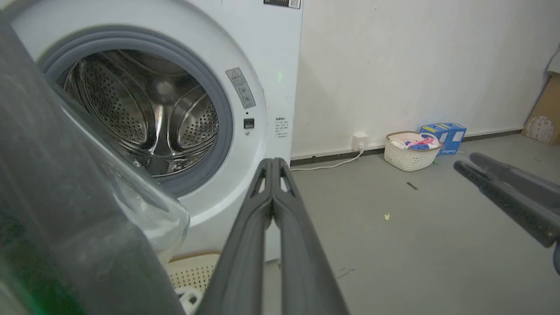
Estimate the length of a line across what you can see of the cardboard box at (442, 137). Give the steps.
True size: about 20.6 cm
Opposite edges: (442, 123), (442, 154)
Apparent size = 154 - 123 = 31 px
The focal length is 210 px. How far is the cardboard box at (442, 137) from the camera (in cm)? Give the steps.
Distance = focal length * true size / apparent size = 210 * 20.6 / 31 = 139.5 cm
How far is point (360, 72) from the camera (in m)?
1.07
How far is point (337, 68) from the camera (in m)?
1.02
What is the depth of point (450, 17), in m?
1.04
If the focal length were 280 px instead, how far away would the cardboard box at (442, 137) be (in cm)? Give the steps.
Distance = focal length * true size / apparent size = 280 * 20.6 / 31 = 186.1 cm
